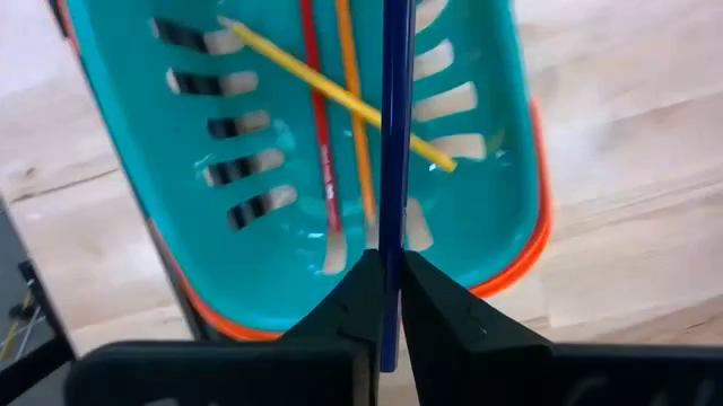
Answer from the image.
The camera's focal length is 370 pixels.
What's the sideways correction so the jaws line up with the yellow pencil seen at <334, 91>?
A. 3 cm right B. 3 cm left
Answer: B
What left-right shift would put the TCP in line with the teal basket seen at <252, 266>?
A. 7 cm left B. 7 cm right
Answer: A
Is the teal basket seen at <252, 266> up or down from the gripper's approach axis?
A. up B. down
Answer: B
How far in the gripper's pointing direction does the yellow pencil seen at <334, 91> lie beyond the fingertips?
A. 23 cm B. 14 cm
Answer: B
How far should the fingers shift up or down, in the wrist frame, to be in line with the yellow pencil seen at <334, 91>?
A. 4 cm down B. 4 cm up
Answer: B
